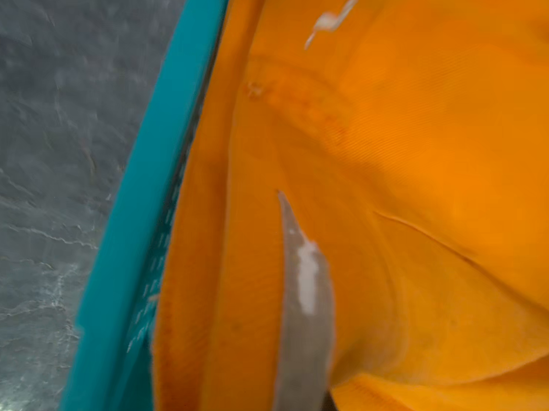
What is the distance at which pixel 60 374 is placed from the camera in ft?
0.519

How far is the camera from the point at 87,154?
0.574ft

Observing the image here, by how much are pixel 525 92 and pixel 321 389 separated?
0.196 metres

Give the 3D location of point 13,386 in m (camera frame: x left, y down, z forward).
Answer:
(0.161, 0.104, 0.148)

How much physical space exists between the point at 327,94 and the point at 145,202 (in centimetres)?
11.5

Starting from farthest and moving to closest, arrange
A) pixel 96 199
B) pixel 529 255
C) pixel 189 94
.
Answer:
pixel 96 199 > pixel 529 255 > pixel 189 94

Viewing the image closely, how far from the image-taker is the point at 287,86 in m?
0.147

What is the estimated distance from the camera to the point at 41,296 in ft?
0.516

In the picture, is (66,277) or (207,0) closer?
(207,0)

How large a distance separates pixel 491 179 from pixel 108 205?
248 millimetres

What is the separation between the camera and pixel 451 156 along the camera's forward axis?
0.145 meters

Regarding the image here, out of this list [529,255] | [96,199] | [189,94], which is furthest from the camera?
[96,199]

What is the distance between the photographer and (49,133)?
0.545 ft

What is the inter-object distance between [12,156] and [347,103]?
0.217m

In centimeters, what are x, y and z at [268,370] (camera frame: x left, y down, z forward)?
(0.1, 3.9, 6.2)

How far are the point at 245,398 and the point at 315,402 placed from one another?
0.018 meters

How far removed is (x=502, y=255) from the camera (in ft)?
0.474

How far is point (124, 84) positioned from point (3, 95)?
0.073 metres

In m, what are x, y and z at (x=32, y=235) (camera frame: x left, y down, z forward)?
(0.160, 0.018, 0.158)

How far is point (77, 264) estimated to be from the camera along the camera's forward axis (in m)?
0.167

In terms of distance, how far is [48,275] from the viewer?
0.160 metres

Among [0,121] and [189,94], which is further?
[0,121]

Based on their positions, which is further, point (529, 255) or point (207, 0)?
point (529, 255)
